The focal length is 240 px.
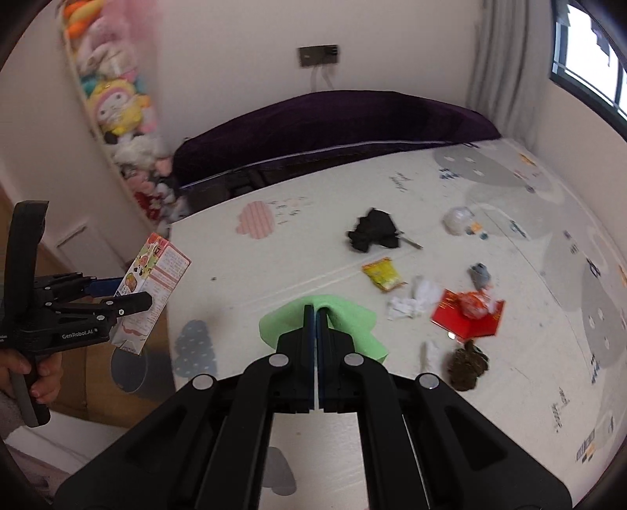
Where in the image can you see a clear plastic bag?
[459, 220]

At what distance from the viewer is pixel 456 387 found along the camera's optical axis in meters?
0.306

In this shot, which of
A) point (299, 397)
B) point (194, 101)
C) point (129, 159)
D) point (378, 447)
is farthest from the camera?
point (194, 101)

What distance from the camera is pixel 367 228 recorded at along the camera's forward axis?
50.6cm

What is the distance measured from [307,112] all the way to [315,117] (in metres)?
0.042

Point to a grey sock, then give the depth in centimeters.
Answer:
[480,275], 43.0 centimeters

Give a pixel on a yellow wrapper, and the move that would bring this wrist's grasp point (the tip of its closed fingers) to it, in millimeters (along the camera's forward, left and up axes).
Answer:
[382,273], offset (345, -140, -6)

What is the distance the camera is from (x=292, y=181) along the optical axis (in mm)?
733

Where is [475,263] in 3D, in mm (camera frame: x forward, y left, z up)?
(483, -390, -26)

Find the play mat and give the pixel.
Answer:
(529, 392)

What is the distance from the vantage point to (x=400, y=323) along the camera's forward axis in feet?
1.410

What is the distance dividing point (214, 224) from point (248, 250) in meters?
0.165

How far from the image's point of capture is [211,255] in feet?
1.893

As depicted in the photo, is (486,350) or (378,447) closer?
(378,447)

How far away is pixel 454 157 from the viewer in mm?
775

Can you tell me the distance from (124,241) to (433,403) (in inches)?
59.17

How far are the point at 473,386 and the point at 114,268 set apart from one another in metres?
1.682

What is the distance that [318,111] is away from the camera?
732 millimetres

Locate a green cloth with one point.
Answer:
[333,318]

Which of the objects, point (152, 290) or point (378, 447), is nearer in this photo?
point (378, 447)

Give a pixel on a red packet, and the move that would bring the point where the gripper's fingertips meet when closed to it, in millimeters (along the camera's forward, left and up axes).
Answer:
(466, 322), offset (275, -310, -106)

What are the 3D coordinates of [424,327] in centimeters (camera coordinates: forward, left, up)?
(41.8, -21.7, -14.6)

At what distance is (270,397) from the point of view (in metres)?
0.067
